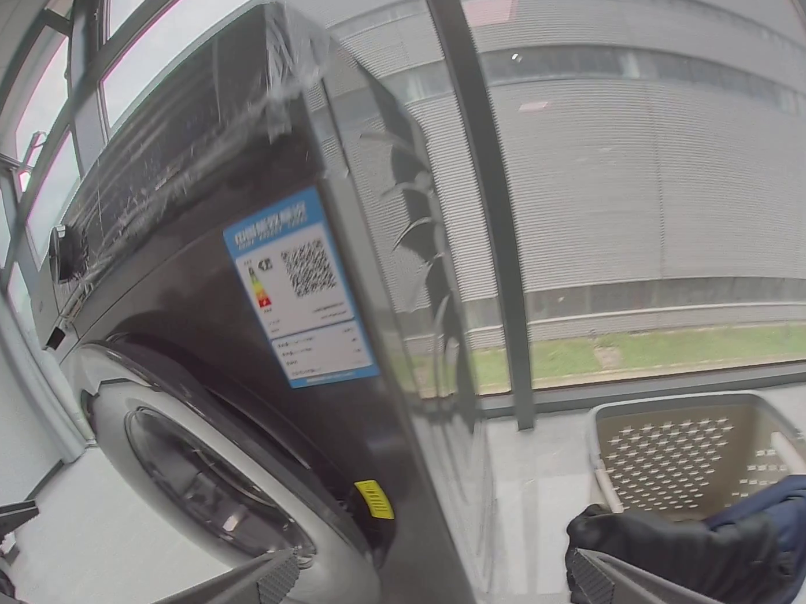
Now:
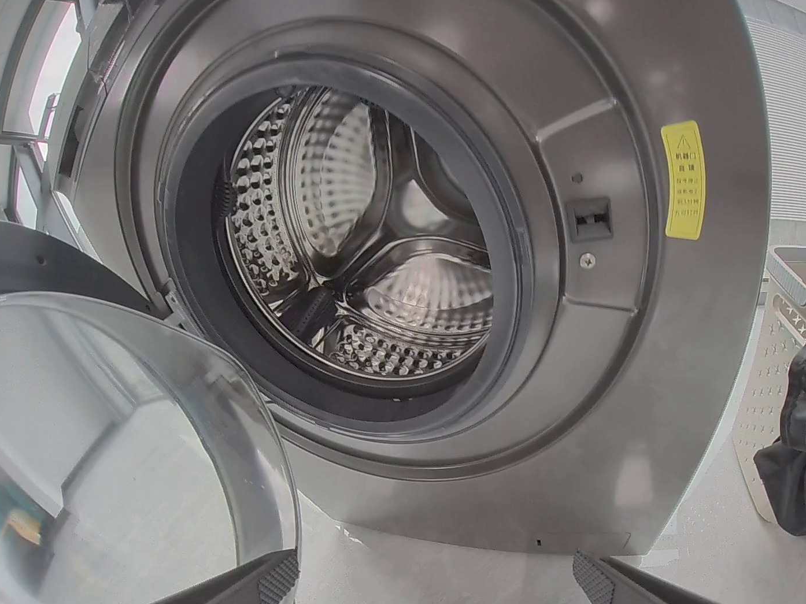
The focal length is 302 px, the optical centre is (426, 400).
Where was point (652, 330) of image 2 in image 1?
[395, 547]
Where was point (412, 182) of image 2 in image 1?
hidden
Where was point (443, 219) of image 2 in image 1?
hidden
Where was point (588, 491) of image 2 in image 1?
[409, 599]
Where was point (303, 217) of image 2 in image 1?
hidden
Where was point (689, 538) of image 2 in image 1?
out of view
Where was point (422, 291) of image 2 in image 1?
hidden
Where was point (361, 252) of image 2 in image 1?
hidden
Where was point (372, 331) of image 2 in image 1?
hidden
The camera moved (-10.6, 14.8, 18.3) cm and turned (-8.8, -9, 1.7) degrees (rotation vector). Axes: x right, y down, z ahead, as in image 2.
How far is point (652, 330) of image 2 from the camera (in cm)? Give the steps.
Same point in image 1: (395, 547)
Lens distortion: too large to triangulate
Depth ≈ 14.3 cm
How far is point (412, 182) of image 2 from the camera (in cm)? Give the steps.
Same point in image 1: hidden, so can't triangulate
Depth ≈ 35.9 cm
